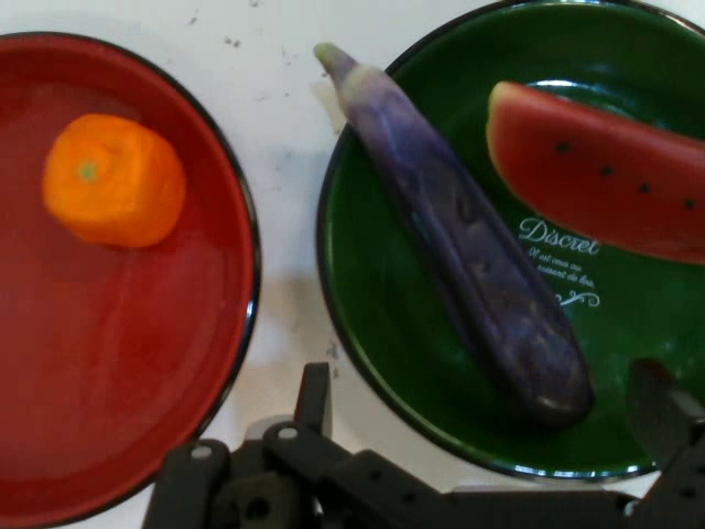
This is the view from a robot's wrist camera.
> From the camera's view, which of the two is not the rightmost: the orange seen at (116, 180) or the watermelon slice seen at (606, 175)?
The orange.
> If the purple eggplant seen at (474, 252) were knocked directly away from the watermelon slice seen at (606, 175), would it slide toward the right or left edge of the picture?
Left.
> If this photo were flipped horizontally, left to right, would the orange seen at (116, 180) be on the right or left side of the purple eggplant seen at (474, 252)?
Right.
